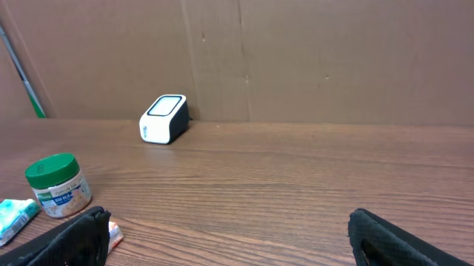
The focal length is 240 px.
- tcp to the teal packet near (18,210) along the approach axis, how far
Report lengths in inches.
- 8.2 inches
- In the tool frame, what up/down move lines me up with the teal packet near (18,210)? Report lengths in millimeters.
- 192 millimeters down
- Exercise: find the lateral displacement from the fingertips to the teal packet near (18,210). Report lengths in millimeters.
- 334 millimeters left
